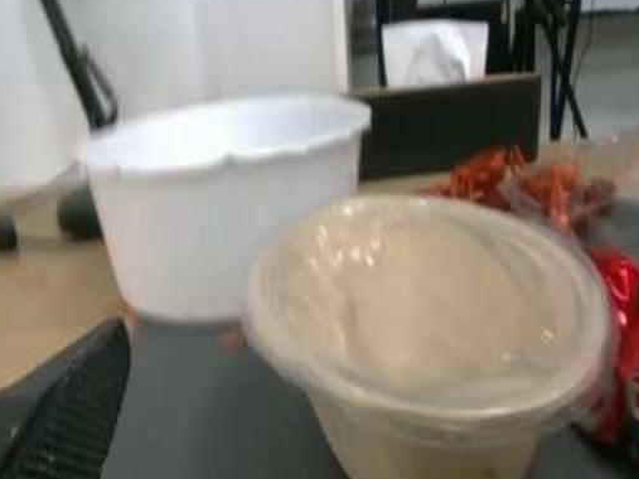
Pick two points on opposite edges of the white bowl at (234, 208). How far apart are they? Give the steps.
Actual span ≈ 18.0 cm
Edge pixels: (102, 232), (357, 187)
Span in the image = √((357 − 102)² + (232 − 187)²) = 259 px
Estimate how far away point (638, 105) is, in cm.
275.9
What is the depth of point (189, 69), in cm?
80.0
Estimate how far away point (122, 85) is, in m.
0.807
